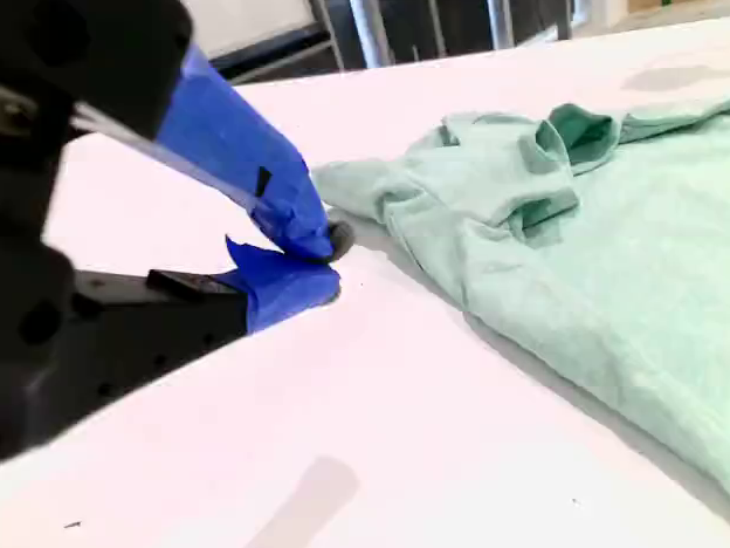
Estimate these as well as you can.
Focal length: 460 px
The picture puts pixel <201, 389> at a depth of 7 in.
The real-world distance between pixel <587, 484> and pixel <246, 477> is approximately 4 in.
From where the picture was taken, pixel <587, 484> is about 5 in away.
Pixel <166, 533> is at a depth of 5 in.
